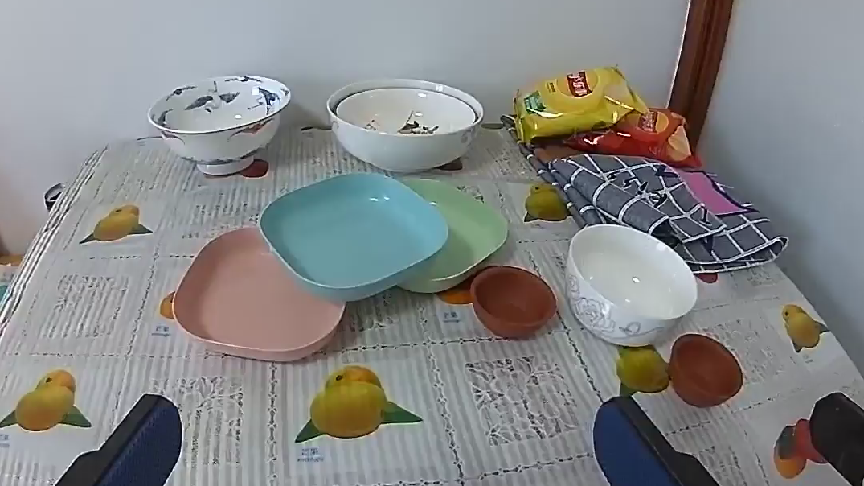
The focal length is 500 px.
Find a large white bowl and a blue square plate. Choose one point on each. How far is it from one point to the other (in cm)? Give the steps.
Large white bowl: pixel (395, 107), depth ≈ 66.6 cm
Blue square plate: pixel (350, 234), depth ≈ 43.5 cm
Gap in the image plane ≈ 19.4 cm
Depth gap = 66.6 − 43.5 = 23.1 cm
Total distance = √(gap in the image plane² + depth gap²) = √(19.4² + 23.1²) = 30.2 cm
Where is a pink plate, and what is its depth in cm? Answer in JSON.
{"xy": [238, 300], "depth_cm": 40.7}
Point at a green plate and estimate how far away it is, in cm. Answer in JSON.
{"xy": [479, 231], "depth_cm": 49.4}
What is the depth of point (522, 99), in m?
0.655
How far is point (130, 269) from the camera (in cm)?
43.6
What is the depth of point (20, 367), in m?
0.332
